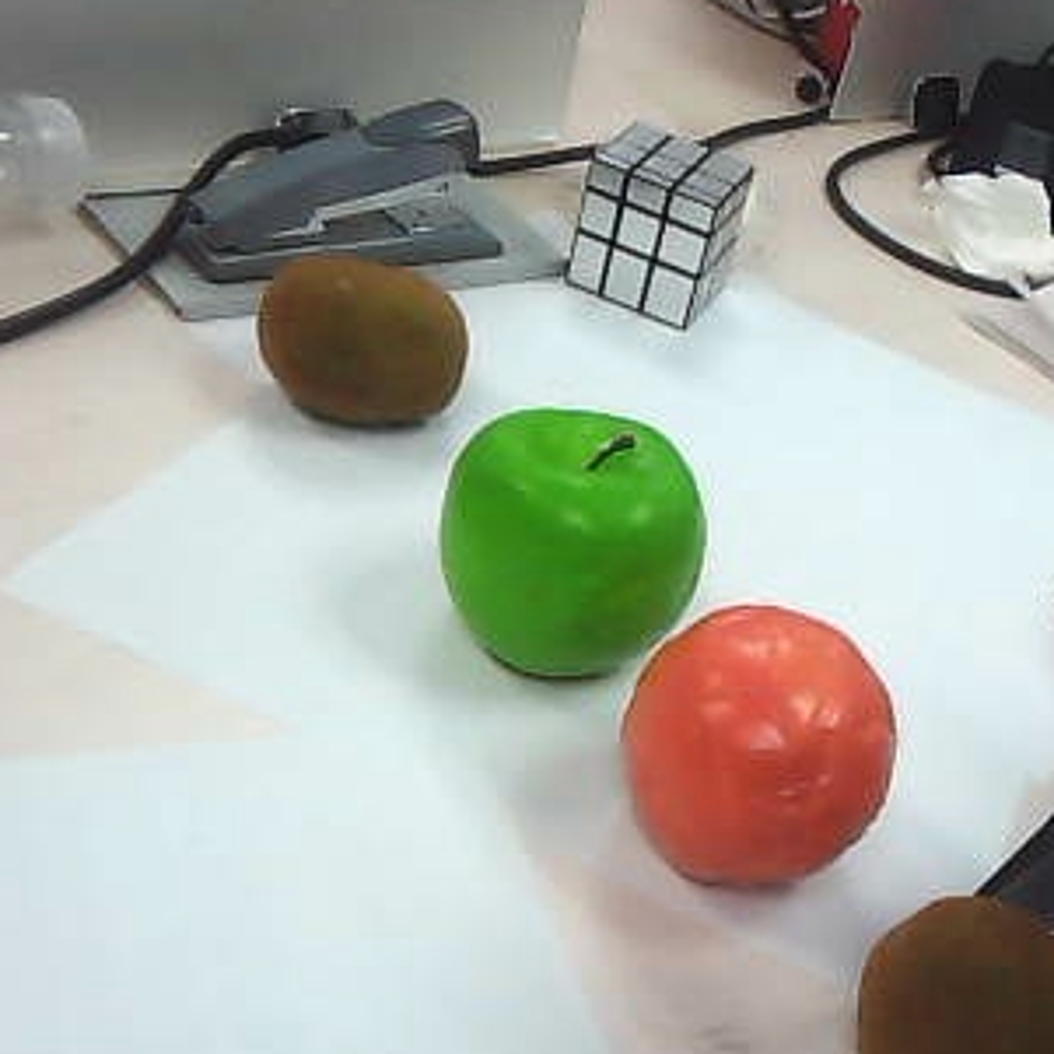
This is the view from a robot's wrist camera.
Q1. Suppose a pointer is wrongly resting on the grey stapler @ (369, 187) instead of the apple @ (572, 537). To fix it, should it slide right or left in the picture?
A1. right

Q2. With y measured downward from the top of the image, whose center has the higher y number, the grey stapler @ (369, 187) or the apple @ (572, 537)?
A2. the apple

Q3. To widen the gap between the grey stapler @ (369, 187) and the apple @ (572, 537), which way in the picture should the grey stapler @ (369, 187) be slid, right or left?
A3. left

